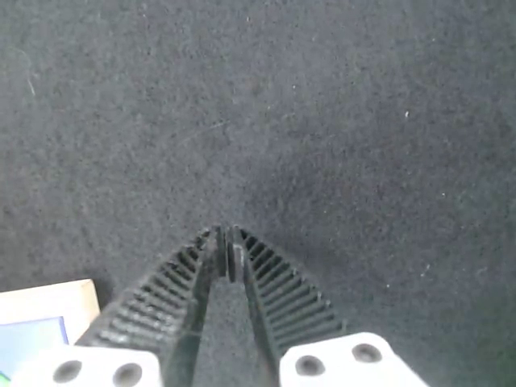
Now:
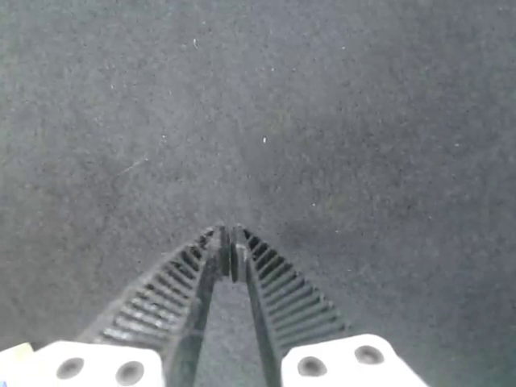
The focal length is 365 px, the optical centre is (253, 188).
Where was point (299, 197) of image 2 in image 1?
[438, 184]
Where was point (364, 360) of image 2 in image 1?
on the gripper
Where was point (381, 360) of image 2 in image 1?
on the gripper
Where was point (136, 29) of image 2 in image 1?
out of view
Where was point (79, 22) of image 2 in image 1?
out of view
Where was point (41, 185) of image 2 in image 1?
[148, 109]
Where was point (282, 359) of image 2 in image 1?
on the gripper
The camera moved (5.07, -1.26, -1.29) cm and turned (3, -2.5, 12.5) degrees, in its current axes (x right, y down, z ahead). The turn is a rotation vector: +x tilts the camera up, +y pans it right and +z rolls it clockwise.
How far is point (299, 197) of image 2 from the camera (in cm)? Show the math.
In image 1: (438, 184)
Lens distortion: small
Corrected for the turn = (438, 184) rotated by (-3, 2.5, -12.5) degrees = (455, 161)
Parallax in x = 455 - 299 = 156 px
Pixels from centre = 455 - 253 = 202 px
Depth = (focal length * move right - pixels from centre * move ahead) / parallax = (365 * 5.07 - 202 * (-1.29)) / 156 = (1850.55 - (-260.58)) / 156 = 2111.13 / 156 = 13.5 cm
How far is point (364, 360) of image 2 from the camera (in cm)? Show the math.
In image 1: it moves with the camera, so can't triangulate
Depth: about 7.7 cm
